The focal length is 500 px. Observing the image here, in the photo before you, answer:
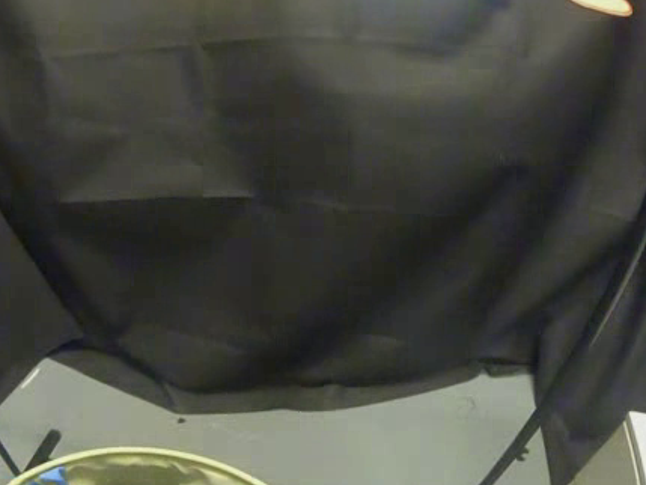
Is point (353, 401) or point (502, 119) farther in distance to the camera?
point (353, 401)

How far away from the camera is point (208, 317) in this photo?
108.6 centimetres

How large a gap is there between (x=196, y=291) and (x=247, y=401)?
0.355 m

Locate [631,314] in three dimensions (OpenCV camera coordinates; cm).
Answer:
(79.2, 15.1, 103.1)

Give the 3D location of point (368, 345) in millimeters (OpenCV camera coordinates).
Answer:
(114, 279, 1144)

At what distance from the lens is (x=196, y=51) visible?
84.6 cm

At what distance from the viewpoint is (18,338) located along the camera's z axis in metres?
1.063

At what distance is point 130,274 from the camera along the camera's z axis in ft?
3.407

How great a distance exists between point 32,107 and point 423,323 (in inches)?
41.16

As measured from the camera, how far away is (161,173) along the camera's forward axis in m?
0.941

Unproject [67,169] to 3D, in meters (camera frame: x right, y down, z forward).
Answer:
(-0.536, -0.202, 0.929)

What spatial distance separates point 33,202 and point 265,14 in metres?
0.685

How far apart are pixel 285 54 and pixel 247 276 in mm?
535

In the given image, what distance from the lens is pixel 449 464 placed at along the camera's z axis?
1.041 m

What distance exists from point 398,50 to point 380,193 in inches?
12.94

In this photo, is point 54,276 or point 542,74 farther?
point 54,276

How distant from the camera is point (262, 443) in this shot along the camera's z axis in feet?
3.410

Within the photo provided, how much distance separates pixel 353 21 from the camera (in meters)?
0.825

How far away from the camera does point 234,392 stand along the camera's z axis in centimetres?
115.7

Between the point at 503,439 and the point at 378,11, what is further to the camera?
the point at 503,439

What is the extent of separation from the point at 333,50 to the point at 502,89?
33.4 cm
